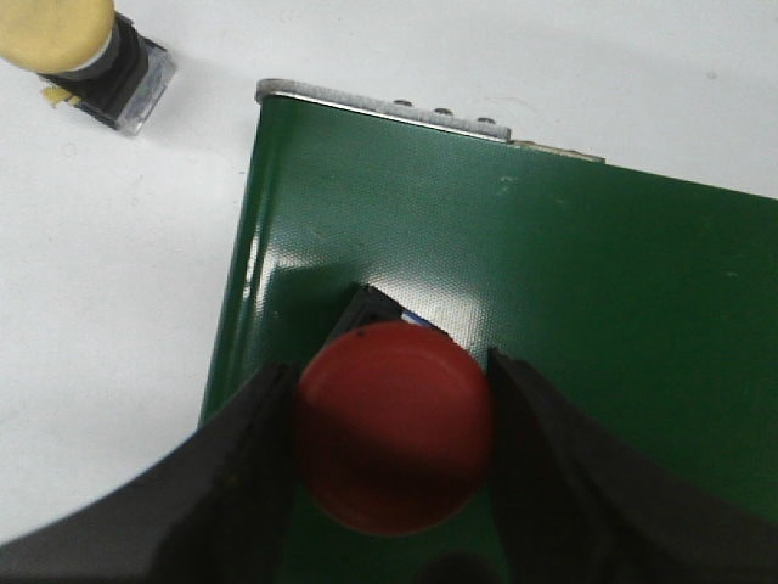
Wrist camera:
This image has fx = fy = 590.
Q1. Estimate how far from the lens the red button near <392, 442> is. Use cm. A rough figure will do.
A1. 11 cm

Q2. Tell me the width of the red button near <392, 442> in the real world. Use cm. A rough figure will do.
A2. 4 cm

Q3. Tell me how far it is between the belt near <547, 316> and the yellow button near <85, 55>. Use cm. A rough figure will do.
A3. 16 cm

